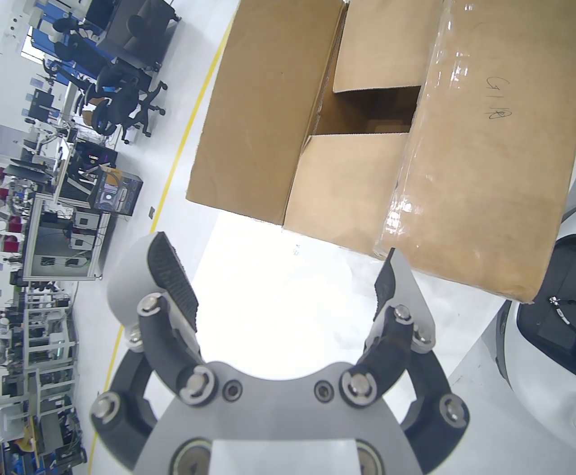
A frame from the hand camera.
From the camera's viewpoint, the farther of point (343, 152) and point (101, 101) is point (101, 101).
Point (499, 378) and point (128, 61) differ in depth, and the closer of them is point (499, 378).
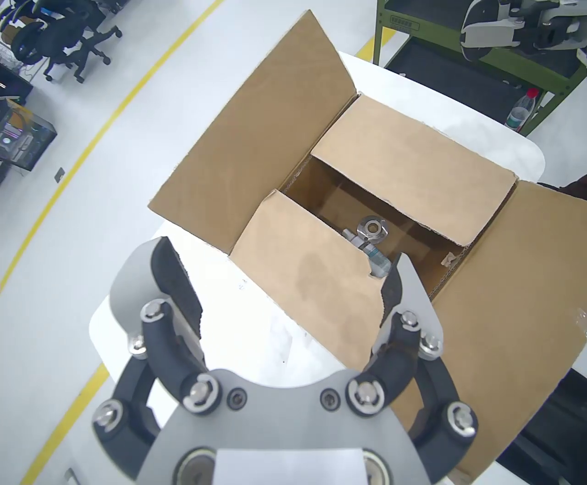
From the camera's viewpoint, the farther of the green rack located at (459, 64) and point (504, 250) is the green rack located at (459, 64).
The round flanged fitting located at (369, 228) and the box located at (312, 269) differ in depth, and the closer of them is the box.
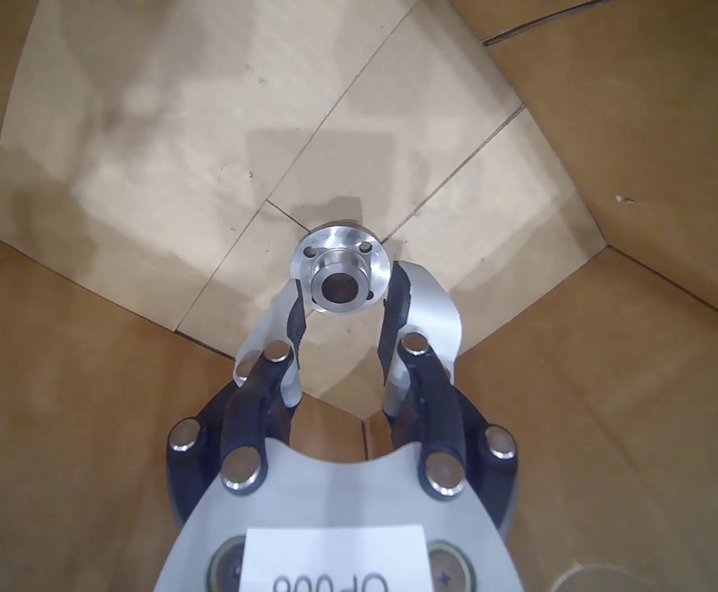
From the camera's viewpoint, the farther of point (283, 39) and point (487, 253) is point (487, 253).
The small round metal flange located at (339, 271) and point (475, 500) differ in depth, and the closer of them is point (475, 500).
